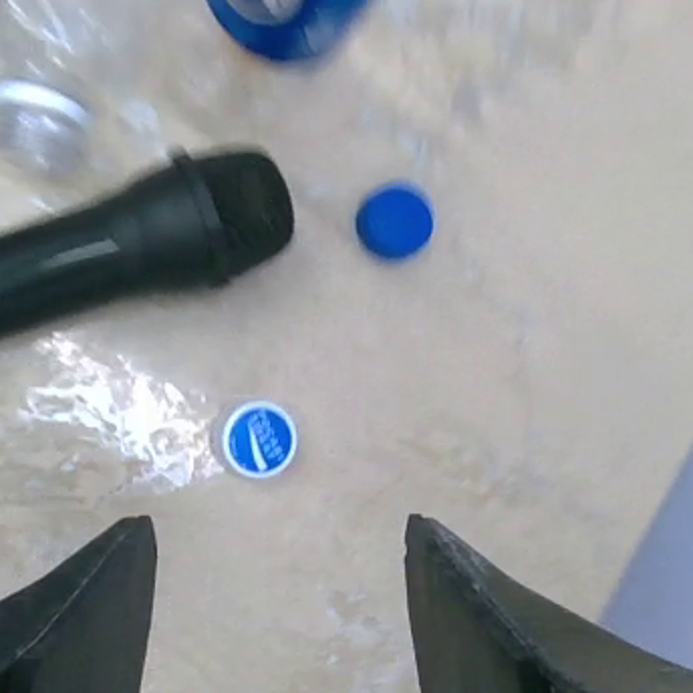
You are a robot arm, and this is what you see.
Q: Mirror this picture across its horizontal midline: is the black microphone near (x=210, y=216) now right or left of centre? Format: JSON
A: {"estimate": "left"}
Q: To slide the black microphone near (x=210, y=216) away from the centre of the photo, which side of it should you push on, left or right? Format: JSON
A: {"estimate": "right"}
